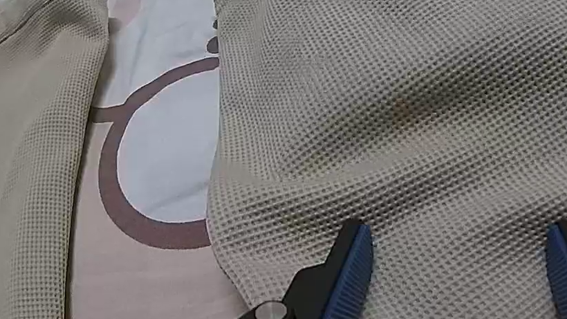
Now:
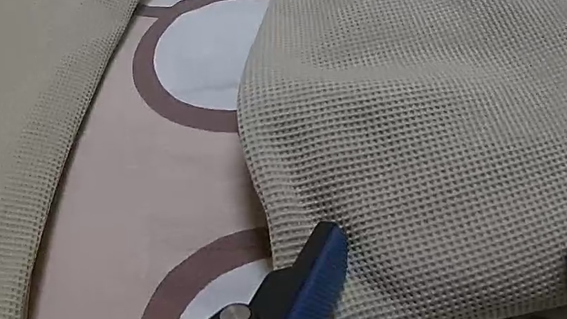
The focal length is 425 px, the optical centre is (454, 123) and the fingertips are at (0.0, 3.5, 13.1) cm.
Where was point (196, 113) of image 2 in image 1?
[169, 230]
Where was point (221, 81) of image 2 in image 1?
[186, 186]
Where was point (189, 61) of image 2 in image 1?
[152, 167]
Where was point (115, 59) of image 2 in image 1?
[82, 180]
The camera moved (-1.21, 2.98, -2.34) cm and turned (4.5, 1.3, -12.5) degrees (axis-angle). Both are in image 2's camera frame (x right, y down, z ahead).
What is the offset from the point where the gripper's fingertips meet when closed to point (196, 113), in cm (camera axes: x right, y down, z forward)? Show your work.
In image 1: (169, 230)
Lens distortion: too large to triangulate
Depth by eye ≈ 14.8 cm
Right of the camera ≈ -10.4 cm
Down from the camera ≈ -0.4 cm
Offset = (right, down, depth) - fingertips = (-10.4, -0.4, 14.8) - (0.0, 3.5, 13.1) = (-10.4, -3.9, 1.7) cm
Between the fingers? no
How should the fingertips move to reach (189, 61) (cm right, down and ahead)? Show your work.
In image 1: (152, 167)
Lens distortion: too large to triangulate
Depth by eye ≈ 16.5 cm
Right of the camera ≈ -12.1 cm
Down from the camera ≈ -2.8 cm
Offset = (right, down, depth) - fingertips = (-12.1, -2.8, 16.5) - (0.0, 3.5, 13.1) = (-12.1, -6.3, 3.4) cm
Between the fingers? no
